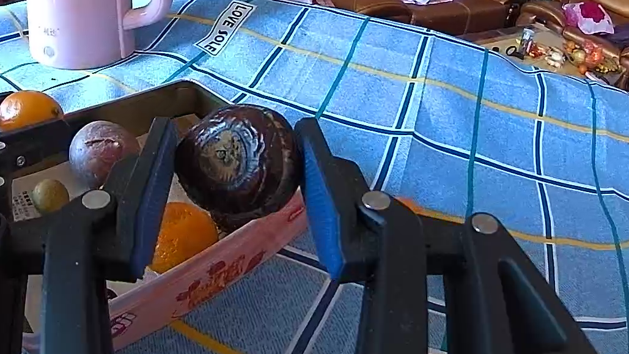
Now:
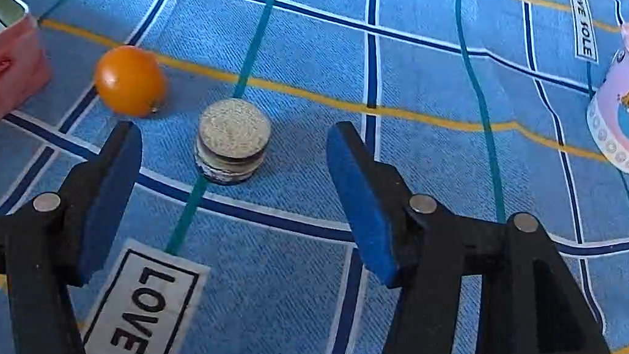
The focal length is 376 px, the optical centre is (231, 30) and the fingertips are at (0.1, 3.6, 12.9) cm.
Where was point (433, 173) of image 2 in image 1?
[588, 280]
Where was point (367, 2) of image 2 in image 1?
[533, 156]
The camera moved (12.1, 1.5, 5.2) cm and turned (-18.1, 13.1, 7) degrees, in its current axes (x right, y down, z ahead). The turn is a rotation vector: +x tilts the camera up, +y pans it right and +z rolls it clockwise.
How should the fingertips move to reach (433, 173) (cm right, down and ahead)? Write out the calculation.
Same point in image 1: (588, 280)
Lens distortion: too large to triangulate
Depth ≈ 16.7 cm
Right of the camera ≈ 10.6 cm
Down from the camera ≈ 7.5 cm
Offset = (right, down, depth) − fingertips = (10.6, 7.5, 16.7) − (0.1, 3.6, 12.9) = (10.5, 3.9, 3.8) cm
Between the fingers? no
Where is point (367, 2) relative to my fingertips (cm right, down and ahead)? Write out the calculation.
Same point in image 1: (533, 156)
Lens distortion: too large to triangulate
Depth ≈ 28.3 cm
Right of the camera ≈ 10.7 cm
Down from the camera ≈ -2.2 cm
Offset = (right, down, depth) − fingertips = (10.7, -2.2, 28.3) − (0.1, 3.6, 12.9) = (10.6, -5.8, 15.4) cm
Between the fingers? no
